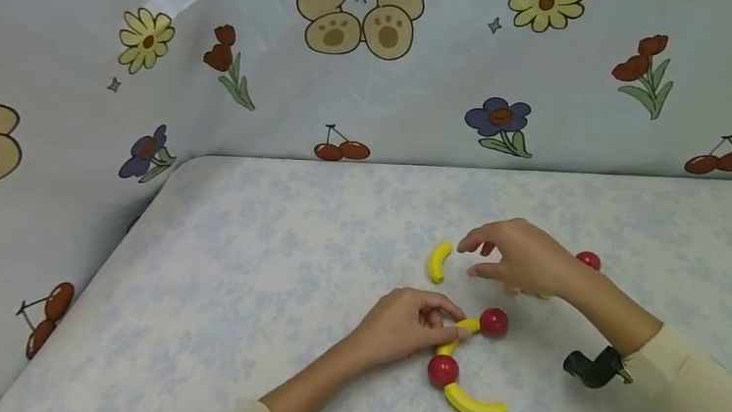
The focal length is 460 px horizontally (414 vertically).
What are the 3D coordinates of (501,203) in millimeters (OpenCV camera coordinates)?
(212, -3, 706)

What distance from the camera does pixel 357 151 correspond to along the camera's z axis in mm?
779

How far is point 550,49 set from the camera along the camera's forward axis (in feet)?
1.829

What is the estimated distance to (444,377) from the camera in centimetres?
51.1

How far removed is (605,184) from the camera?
69.0 cm

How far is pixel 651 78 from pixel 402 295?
1.532ft

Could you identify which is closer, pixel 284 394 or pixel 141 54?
pixel 284 394

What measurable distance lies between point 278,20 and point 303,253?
0.355 meters

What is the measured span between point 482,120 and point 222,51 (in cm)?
40.9

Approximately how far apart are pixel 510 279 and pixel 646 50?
1.282 feet

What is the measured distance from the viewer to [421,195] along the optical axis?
0.735 metres

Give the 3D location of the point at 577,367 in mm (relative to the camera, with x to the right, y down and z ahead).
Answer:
(213, 180, 465)

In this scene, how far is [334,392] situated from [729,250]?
56.1 centimetres

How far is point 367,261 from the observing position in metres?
0.653

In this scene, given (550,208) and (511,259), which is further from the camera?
(550,208)

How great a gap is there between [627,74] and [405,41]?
1.027 feet

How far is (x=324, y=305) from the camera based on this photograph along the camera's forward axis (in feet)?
2.011

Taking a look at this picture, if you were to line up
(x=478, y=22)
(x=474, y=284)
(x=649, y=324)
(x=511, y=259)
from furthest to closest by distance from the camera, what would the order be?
(x=474, y=284) → (x=478, y=22) → (x=511, y=259) → (x=649, y=324)

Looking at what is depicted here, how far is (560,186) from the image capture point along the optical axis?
2.327 feet

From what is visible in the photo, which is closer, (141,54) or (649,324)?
(649,324)

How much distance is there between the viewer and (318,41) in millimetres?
624

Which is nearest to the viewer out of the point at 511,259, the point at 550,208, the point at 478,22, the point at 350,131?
the point at 511,259

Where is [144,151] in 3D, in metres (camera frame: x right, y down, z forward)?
(-0.313, -0.088, 0.694)
